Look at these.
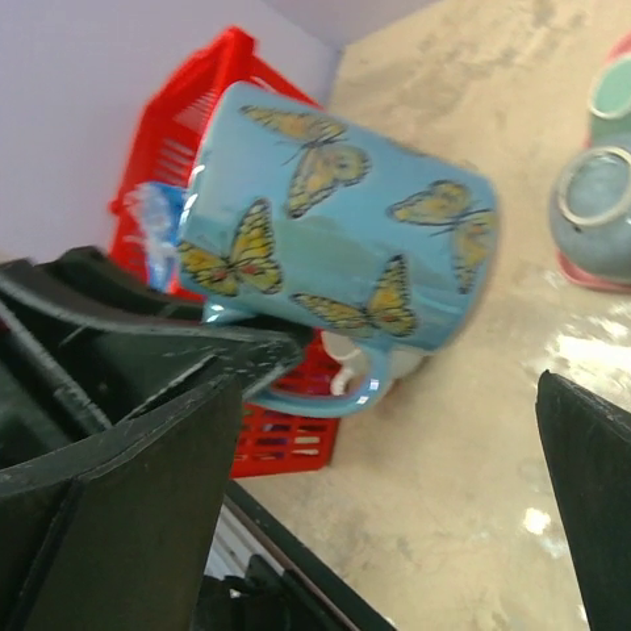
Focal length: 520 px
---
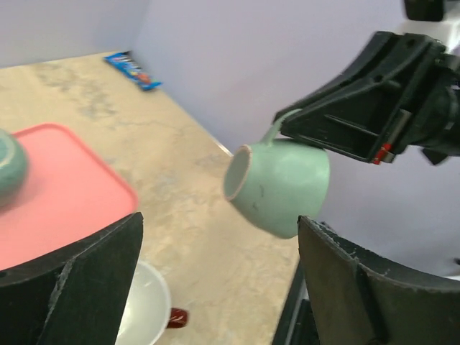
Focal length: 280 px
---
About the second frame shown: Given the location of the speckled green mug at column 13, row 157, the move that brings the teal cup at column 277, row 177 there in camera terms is 310 mm to the left, 24 mm up and 134 mm forward.
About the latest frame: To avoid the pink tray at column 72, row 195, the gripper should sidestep right.
